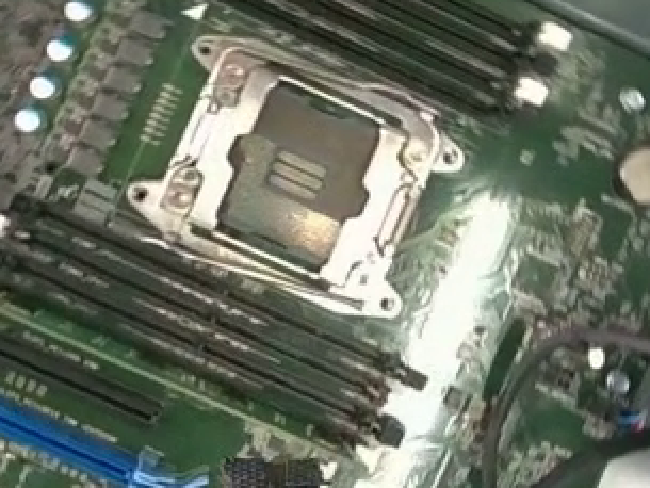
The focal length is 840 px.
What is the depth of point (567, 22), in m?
0.301
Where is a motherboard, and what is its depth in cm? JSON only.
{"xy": [226, 180], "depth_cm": 28.6}
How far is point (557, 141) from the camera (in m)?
0.299
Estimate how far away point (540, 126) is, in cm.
29.9
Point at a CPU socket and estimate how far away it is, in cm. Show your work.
Position in the image: (299, 173)
Edges: (184, 132), (411, 218)
Size in pixels = √((411 − 184)² + (218 − 132)²) = 243 px
Physical size ≈ 8.5 cm
Distance = focal length × physical size ÷ size in pixels = 840 × 8.5 ÷ 243 = 29.4 cm
